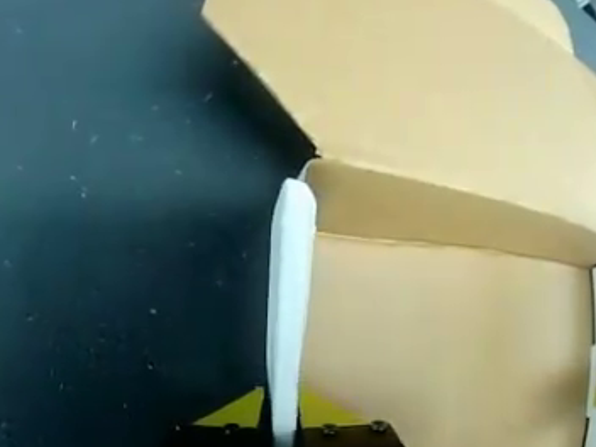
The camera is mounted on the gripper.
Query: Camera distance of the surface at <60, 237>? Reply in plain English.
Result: Depth: 9.8 cm.
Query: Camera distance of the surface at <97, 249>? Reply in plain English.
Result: Depth: 10.1 cm.
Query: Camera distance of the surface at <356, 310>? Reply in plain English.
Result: Depth: 11.4 cm.
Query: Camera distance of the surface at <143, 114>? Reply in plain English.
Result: Depth: 11.7 cm.
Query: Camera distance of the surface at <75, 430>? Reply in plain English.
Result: Depth: 8.2 cm.
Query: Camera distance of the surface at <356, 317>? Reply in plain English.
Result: Depth: 11.3 cm.
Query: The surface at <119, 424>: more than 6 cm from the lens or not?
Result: Yes.
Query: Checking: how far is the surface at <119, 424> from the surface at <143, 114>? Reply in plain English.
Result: Close to 10.6 cm.
